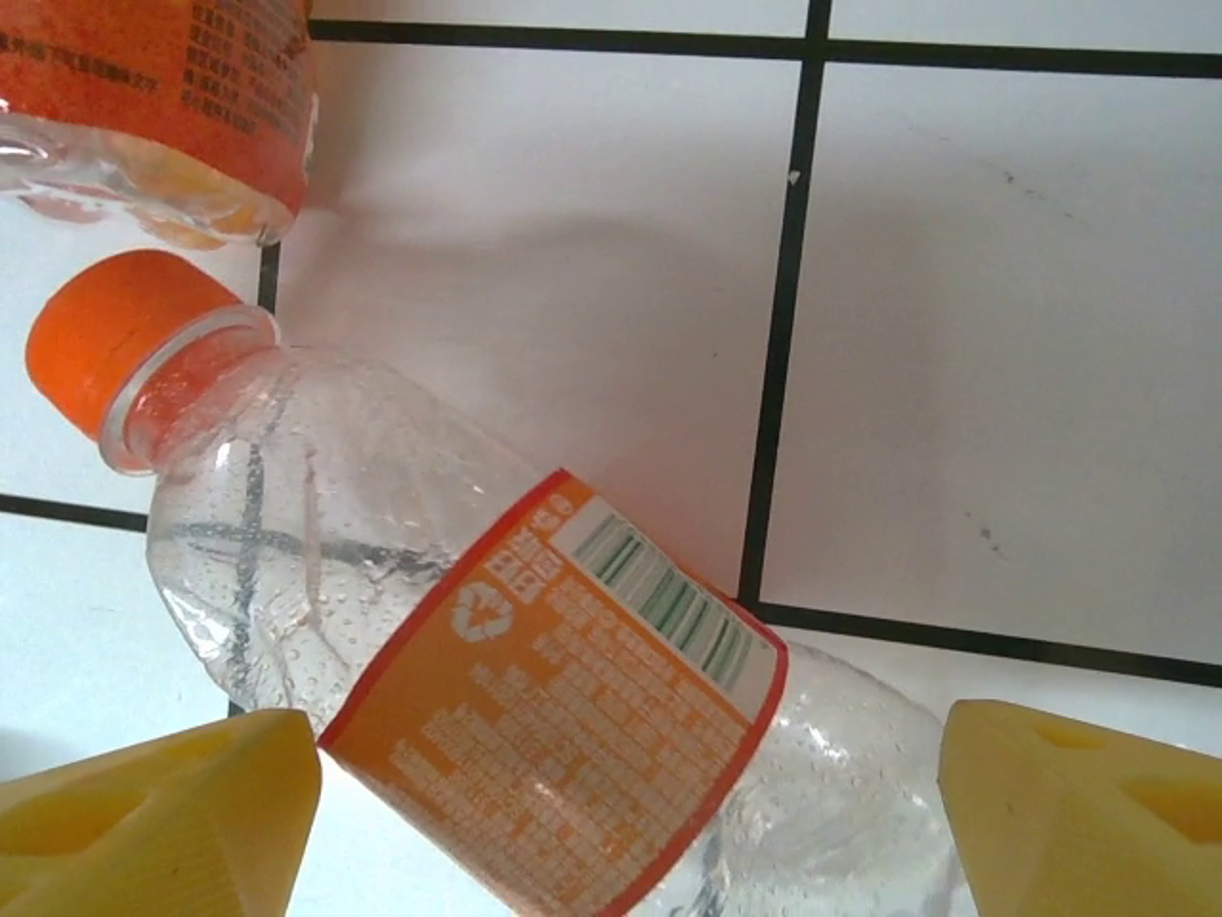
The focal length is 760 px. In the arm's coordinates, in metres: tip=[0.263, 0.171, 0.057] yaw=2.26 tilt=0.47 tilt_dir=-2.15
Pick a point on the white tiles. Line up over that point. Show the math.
White tiles: at (993, 344)
Going straight down, the gripper lands at: (627, 745)
Gap right in the image ≈ 0.058 m
Gap up in the image ≈ 0.053 m
Image right, in the arm's axes = (cos(yaw), sin(yaw)) = (cos(2.26), sin(2.26)) = (-0.636, 0.772)
Image up, in the arm's axes = (-sin(yaw), cos(yaw)) = (-0.772, -0.636)
Move = gap right * image right + gap up * image up = 0.058 * (-0.636, 0.772) + 0.053 * (-0.772, -0.636) = (-0.078, 0.011) m
Goal = tip + move = (0.263, 0.171) + (-0.078, 0.011) = (0.185, 0.182) m
Distance to move = sqrt((-0.078)^2 + 0.011^2) = 0.079 m
Lined up before the move (within 0.02 m)? 0.079 >= 0.02, so no
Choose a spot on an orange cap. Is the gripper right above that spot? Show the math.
Orange cap: at (125, 325)
Going straight down, the gripper lands at: (627, 745)
Gap right in the image ≈ -0.068 m
Gap up in the image ≈ 0.054 m
Image right, in the arm's axes = (cos(yaw), sin(yaw)) = (cos(2.26), sin(2.26)) = (-0.636, 0.772)
Image up, in the arm's axes = (-sin(yaw), cos(yaw)) = (-0.772, -0.636)
Move = gap right * image right + gap up * image up = -0.068 * (-0.636, 0.772) + 0.054 * (-0.772, -0.636) = (0.002, -0.087) m
Goal = tip + move = (0.263, 0.171) + (0.002, -0.087) = (0.265, 0.084) m
Distance to move = sqrt(0.002^2 + (-0.087)^2) = 0.087 m
Lined up (within 0.02 m)? 0.087 >= 0.02, so no
